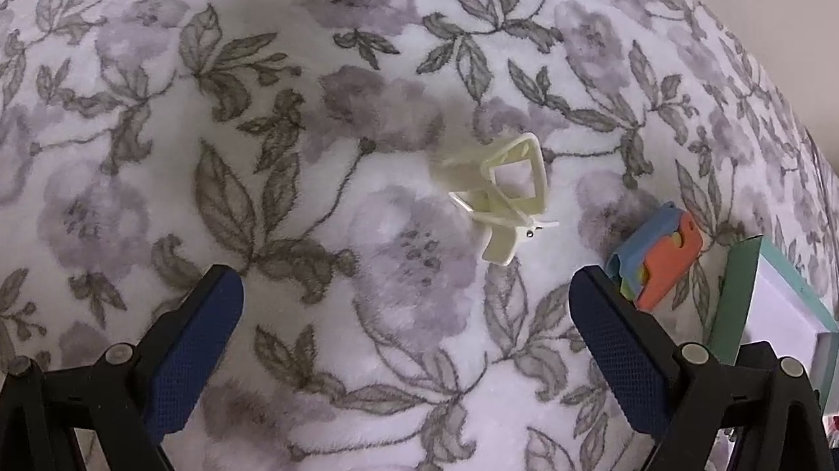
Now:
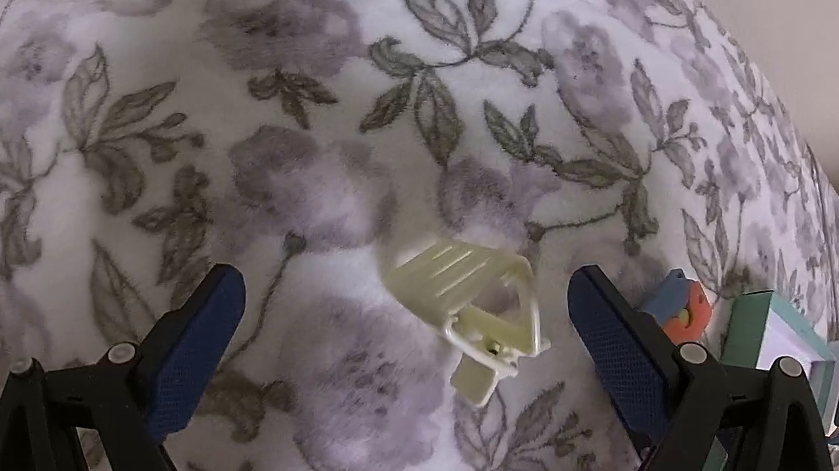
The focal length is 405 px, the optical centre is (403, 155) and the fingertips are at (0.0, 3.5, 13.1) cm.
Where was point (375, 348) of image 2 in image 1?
[423, 228]
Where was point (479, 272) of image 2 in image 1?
[503, 155]
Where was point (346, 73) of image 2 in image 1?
[406, 34]
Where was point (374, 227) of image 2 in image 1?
[426, 139]
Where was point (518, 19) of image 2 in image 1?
[536, 5]
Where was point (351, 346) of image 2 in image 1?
[405, 225]
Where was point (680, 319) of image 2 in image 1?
[673, 239]
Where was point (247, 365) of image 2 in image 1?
[323, 235]
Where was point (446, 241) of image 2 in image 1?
[479, 152]
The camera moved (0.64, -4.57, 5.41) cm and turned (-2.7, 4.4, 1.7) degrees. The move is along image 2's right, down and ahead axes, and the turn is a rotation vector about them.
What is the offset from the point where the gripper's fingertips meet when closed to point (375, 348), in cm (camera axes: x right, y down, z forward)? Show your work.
Same point in image 1: (423, 228)
Lens distortion: too large to triangulate
Depth ≈ 13.6 cm
Right of the camera ≈ -1.0 cm
Down from the camera ≈ 7.1 cm
From the fingertips = (right, down, depth) - fingertips = (-1.0, 7.1, 13.6) - (0.0, 3.5, 13.1) = (-1.0, 3.6, 0.5) cm
If I closed now, would that point be between the fingertips? no
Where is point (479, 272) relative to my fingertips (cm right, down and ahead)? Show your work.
Same point in image 1: (503, 155)
Lens distortion: small
Without the rotation = (503, 155) rotated by (2.7, -4.4, -1.7) degrees = (470, 134)
Shift in y = 134 - 272 = -138 px
Pixels from centre = 134 - 155 = -21 px
Depth = (focal length × move down - pixels from centre × move ahead) / shift = (405 × (-4.57) - (-21) × 5.41) / (-138) = (-1850.85 - (-113.61)) / (-138) = -1737.24 / (-138) = 12.6 cm
Right of the camera ≈ 2.5 cm
Down from the camera ≈ 3.8 cm
From the fingertips = (right, down, depth) - fingertips = (2.5, 3.8, 12.6) - (0.0, 3.5, 13.1) = (2.5, 0.3, -0.5) cm
If I closed now, would that point be between the fingertips? maybe
